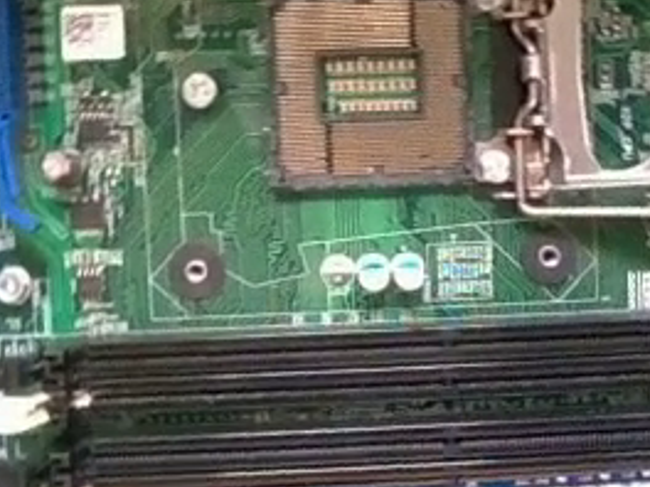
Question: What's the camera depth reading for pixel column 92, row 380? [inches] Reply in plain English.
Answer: The distance between the camera and pixel column 92, row 380 comes out to 8.0 inches.

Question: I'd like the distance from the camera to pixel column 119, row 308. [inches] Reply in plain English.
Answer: Relative to the camera, pixel column 119, row 308 sits at a depth of 8.3 inches.

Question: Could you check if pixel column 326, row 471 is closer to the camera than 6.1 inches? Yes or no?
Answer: no

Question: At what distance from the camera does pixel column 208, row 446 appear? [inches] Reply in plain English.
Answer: In camera coordinates, pixel column 208, row 446 has a depth of 8.1 inches.

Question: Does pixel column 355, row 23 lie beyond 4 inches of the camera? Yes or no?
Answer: yes

